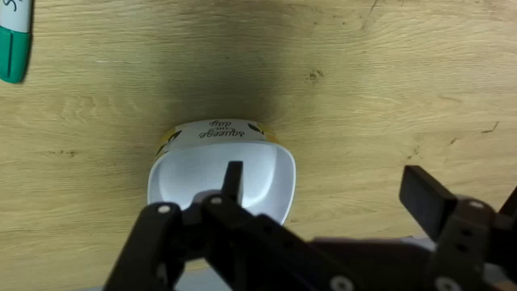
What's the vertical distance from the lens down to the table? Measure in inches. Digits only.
12.9
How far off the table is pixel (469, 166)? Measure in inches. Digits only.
0.0
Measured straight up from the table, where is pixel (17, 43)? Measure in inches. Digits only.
0.6
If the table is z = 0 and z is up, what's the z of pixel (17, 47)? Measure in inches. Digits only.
0.6
